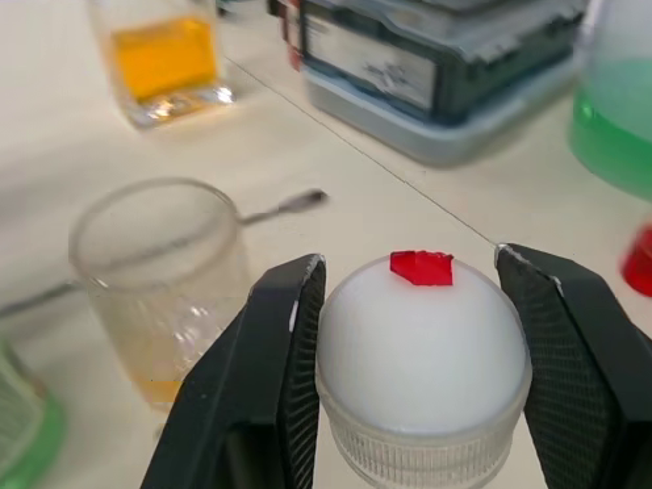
Looking at the surface at (360, 419) and the surface at (96, 213), the camera sits closer to the surface at (360, 419).
Looking at the surface at (416, 268) and the surface at (330, 116), the camera sits closer to the surface at (416, 268).
Looking at the surface at (434, 100) and the small round white screw cap at (425, 359), the camera sits closer to the small round white screw cap at (425, 359).
Looking at the surface at (331, 92) and the surface at (409, 325), the camera sits closer to the surface at (409, 325).
The Euclidean distance from the small round white screw cap at (425, 359) to the surface at (360, 419) measures 1.3 centimetres.
The surface at (96, 213) and the surface at (330, 116) sit about 27.2 centimetres from each other.
